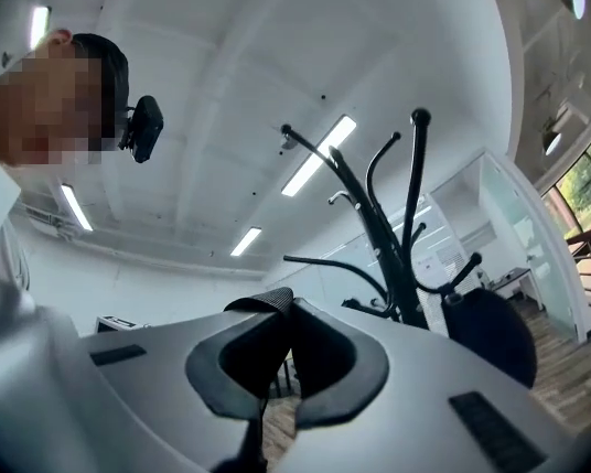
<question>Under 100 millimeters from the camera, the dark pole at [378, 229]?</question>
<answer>no</answer>
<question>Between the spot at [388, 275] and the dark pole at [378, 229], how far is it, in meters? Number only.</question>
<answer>0.077</answer>
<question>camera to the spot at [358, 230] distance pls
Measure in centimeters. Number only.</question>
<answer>256.7</answer>
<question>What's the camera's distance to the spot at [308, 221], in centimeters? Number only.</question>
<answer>358.8</answer>
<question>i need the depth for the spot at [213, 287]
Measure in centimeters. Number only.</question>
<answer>406.3</answer>
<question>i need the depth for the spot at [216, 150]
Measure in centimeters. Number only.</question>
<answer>226.6</answer>
